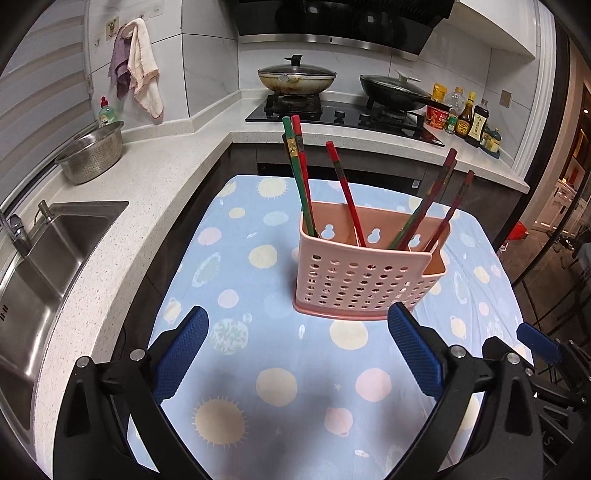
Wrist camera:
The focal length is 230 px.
Query: Distance, the surface at <136, 209> to the surface at <405, 387>, in mm?
Result: ~529 millimeters
Query: Depth to the surface at <405, 387>, please. (in mm)
Result: ~226 millimeters
Query: Depth comparison between the surface at <246, 169> and the surface at <181, 412>: which is farther?
Result: the surface at <246, 169>
Query: Camera-to-surface at <295, 168> range, in mm?
Result: ~209 millimeters
